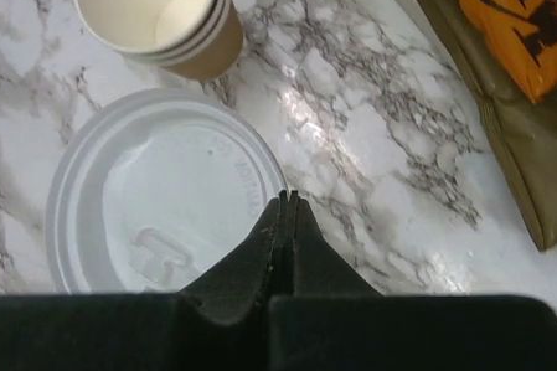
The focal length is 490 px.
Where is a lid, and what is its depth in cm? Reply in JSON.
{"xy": [164, 183], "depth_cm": 17.8}
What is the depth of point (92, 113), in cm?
40.0
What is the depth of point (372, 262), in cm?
36.1
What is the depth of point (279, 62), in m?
0.390
